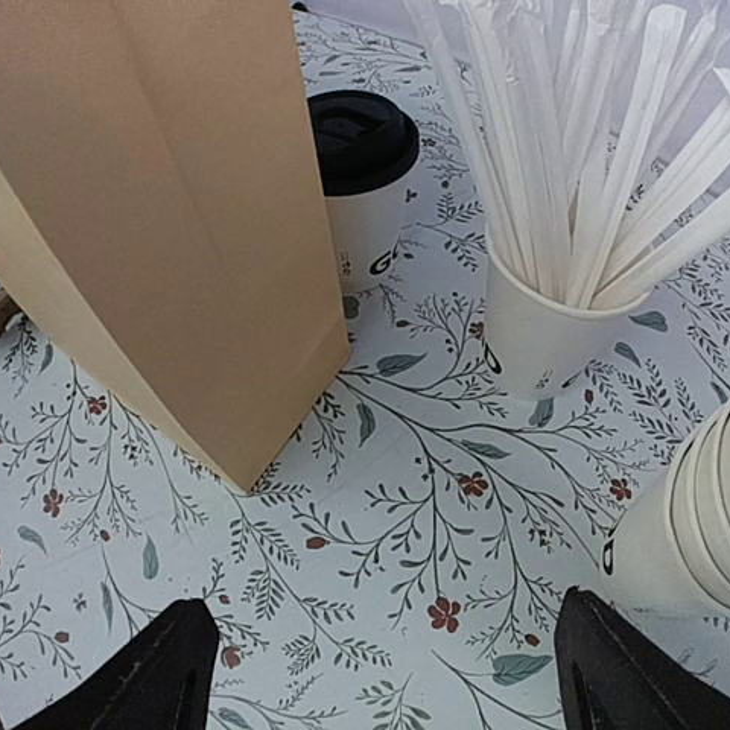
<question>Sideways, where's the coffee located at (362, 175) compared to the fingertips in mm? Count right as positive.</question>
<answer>-7</answer>
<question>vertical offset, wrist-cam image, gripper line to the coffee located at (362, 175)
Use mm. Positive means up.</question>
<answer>+65</answer>
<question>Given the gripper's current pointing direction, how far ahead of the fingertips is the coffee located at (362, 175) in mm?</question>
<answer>215</answer>
